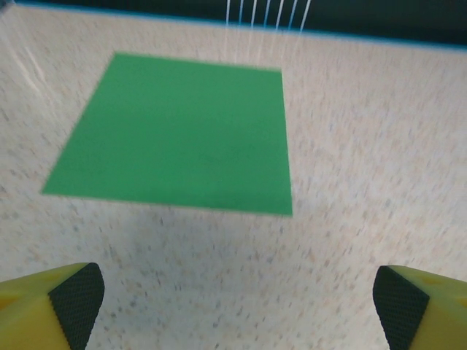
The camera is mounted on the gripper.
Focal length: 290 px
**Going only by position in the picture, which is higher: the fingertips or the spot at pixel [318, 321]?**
the fingertips

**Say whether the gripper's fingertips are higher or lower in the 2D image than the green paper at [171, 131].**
lower

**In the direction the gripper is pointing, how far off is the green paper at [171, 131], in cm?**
about 18.7 cm

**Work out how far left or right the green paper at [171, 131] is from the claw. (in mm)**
63 mm to the left

